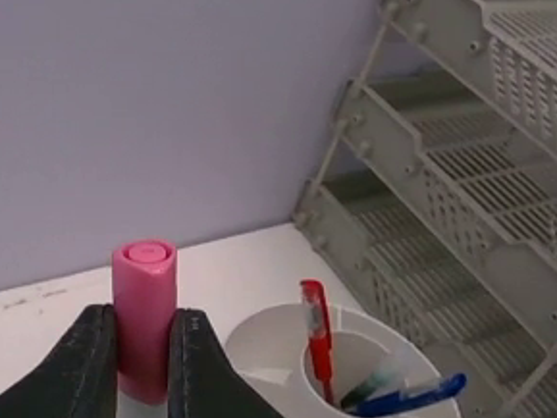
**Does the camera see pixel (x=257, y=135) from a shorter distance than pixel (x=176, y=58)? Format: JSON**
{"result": false}

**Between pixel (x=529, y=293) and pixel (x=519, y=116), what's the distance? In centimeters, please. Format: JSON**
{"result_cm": 11.3}

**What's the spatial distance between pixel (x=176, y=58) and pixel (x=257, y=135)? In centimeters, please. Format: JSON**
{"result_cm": 11.9}

